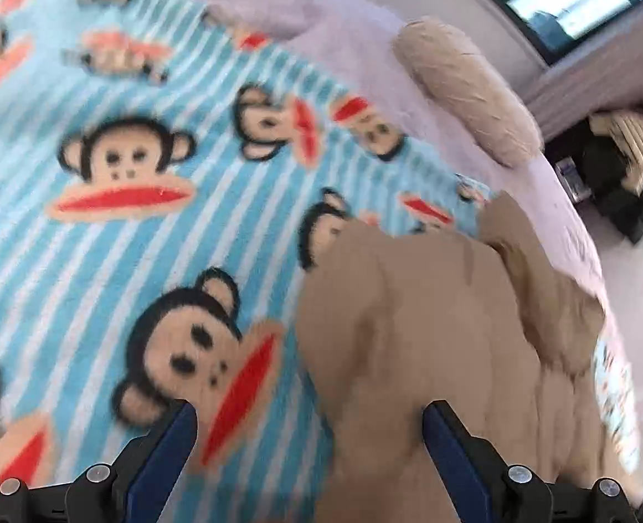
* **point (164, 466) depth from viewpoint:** 7.5 cm.
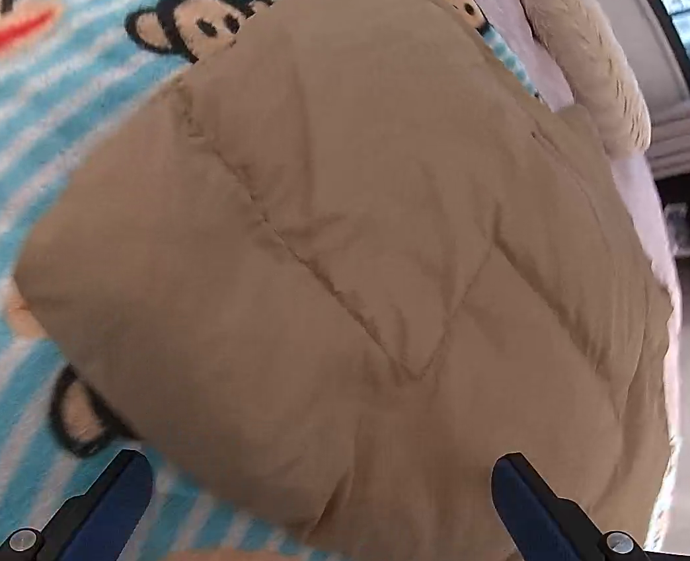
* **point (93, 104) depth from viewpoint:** 10.4 cm.
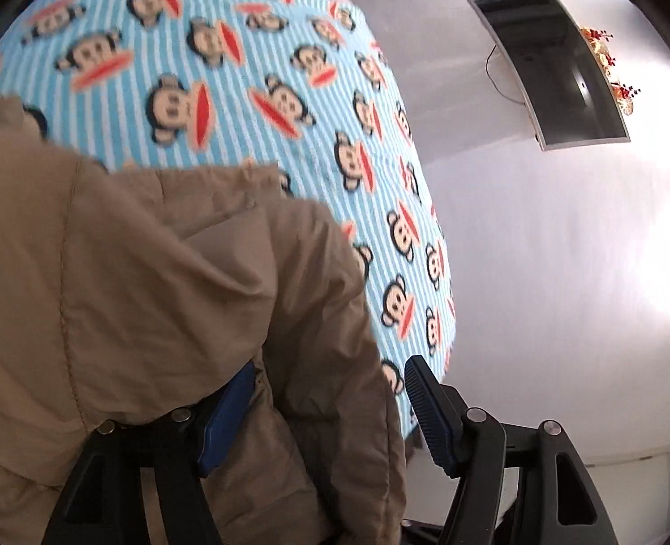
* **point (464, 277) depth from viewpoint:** 118.7 cm.
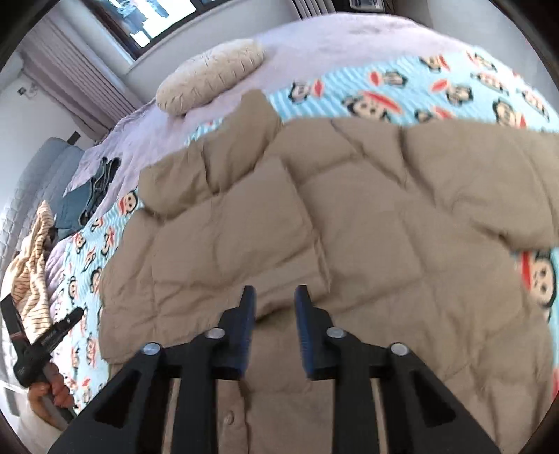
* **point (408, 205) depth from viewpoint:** 14.7 cm.
